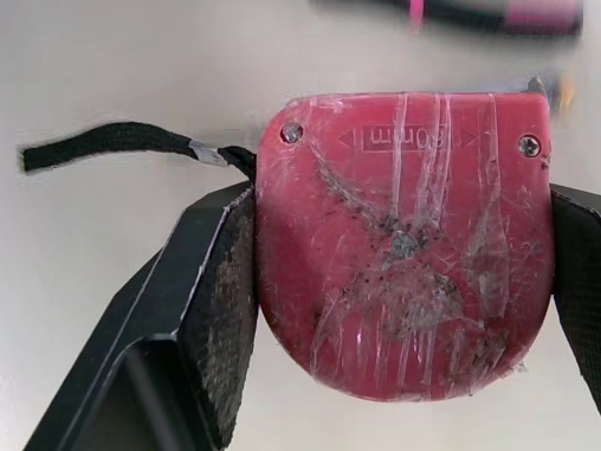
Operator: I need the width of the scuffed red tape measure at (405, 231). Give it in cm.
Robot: Around 5.4 centimeters, I'd say.
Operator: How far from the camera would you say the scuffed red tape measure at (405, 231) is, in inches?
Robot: I'd estimate 3.3 inches.
